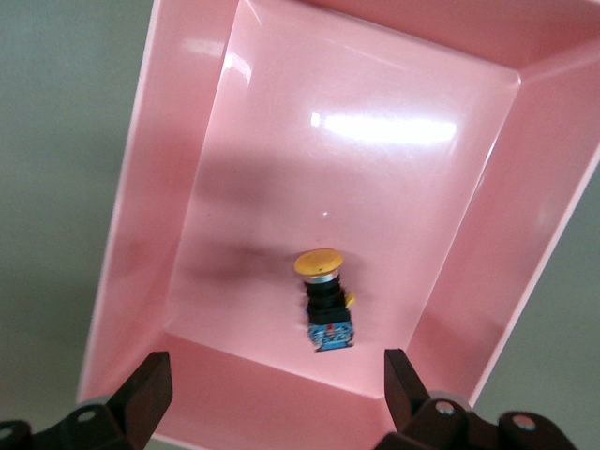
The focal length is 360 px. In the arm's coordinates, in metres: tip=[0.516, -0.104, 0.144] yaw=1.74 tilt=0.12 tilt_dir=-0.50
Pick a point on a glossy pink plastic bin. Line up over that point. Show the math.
Glossy pink plastic bin: pixel (415, 136)
Going straight down, the gripper lands at: (298, 269)
Offset right in the image ~ 0.090 m
Offset up in the image ~ 0.100 m
Image right, in the arm's axes = (cos(yaw), sin(yaw)) = (cos(1.74), sin(1.74)) = (-0.168, 0.986)
Image up, in the arm's axes = (-sin(yaw), cos(yaw)) = (-0.986, -0.168)
Move = offset right * image right + offset up * image up = 0.090 * (-0.168, 0.986) + 0.100 * (-0.986, -0.168) = (-0.114, 0.072) m
Target = tip + move = (0.516, -0.104) + (-0.114, 0.072) = (0.402, -0.032) m
Distance to move = sqrt((-0.114)**2 + 0.072**2) = 0.135 m
Already lined up (within 0.02 m)? 0.135 >= 0.02, so no
